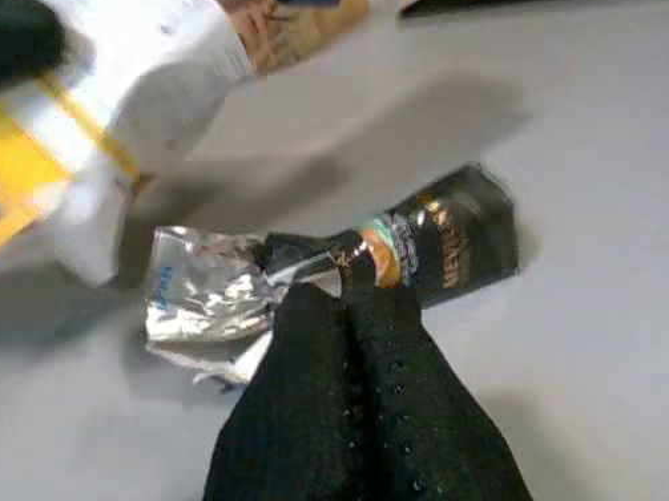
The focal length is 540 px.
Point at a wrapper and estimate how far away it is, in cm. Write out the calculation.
Position in the image: (444, 243)
Endpoints: (147, 317), (516, 240)
Size in the image = sqrt((516 - 147)**2 + (317 - 240)**2) = 377 px
Real size ~ 12.3 cm
Depth = focal length * real size / size in the image = 540 * 12.3 / 377 = 17.6 cm
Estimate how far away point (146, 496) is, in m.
0.15
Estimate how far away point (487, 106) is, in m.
0.33
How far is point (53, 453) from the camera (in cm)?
17.0
